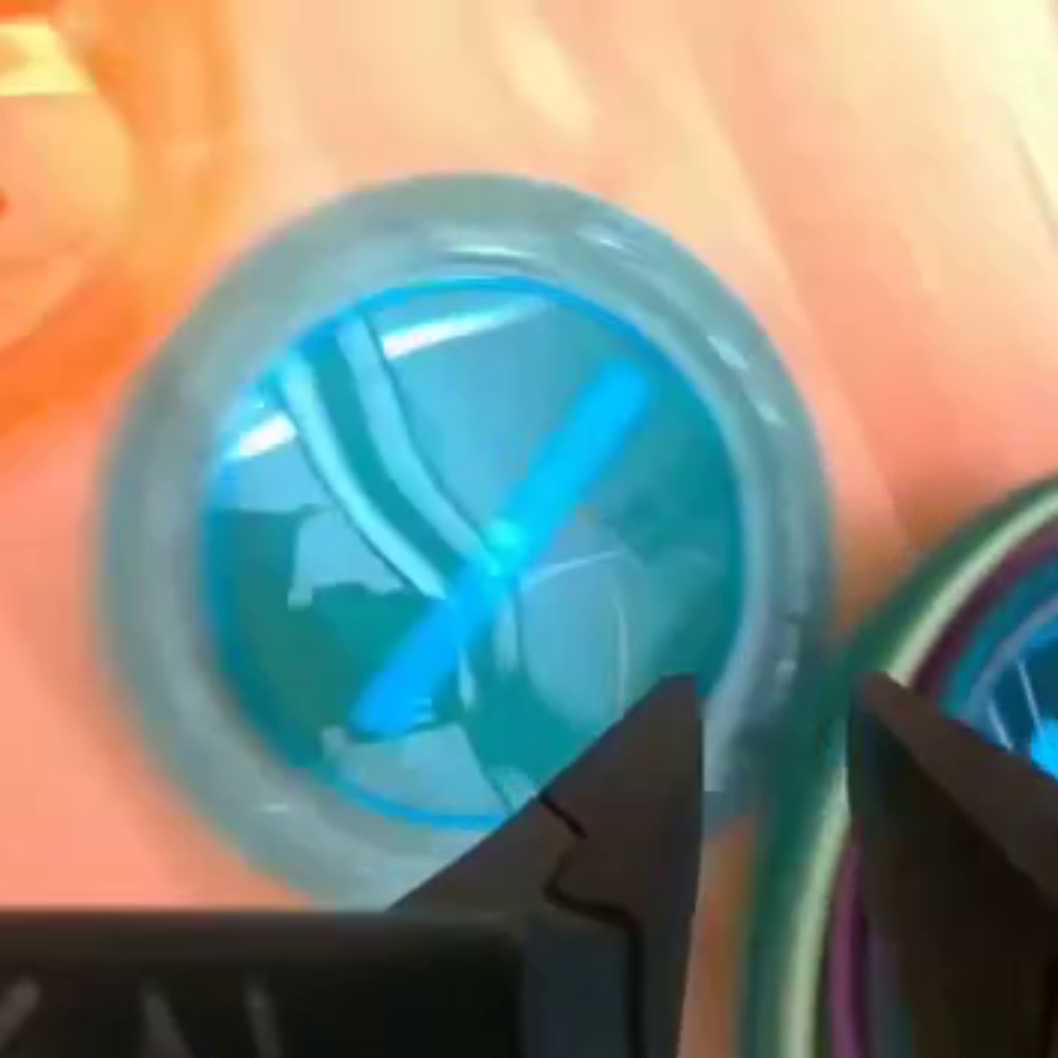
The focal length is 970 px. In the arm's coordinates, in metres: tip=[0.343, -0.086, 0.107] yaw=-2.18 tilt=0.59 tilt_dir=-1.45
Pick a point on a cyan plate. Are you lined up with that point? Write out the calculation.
Cyan plate: pixel (463, 540)
Spot straight below the gripper: (489, 637)
Error right in the picture ≈ -0.006 m
Error up in the picture ≈ 0.021 m
Picture right, in the arm's axes = (cos(yaw), sin(yaw)) = (cos(-2.18), sin(-2.18)) = (-0.572, -0.820)
Picture up, in the arm's axes = (-sin(yaw), cos(yaw)) = (0.820, -0.572)
Move = error right * picture right + error up * picture up = -0.006 * (-0.572, -0.820) + 0.021 * (0.820, -0.572) = (0.021, -0.007) m
Goal = tip + move = (0.343, -0.086) + (0.021, -0.007) = (0.364, -0.093) m
Distance to move = sqrt(0.021^2 + (-0.007)^2) = 0.022 m
Lined up (within 0.02 m)? 0.022 >= 0.02, so no
